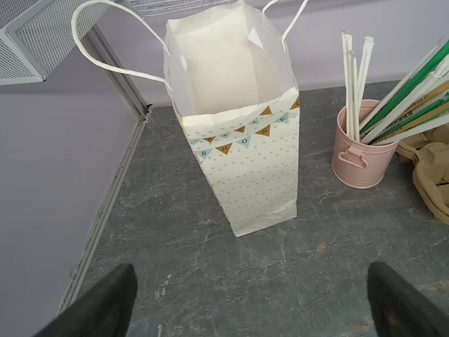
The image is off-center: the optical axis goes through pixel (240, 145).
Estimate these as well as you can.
What is the position of the pink metal cup relative to the gripper's fingertip point, as x, y, z in centimetres with camera axes x right, y up, z backward?
Answer:
(17.9, 2.6, -27.0)
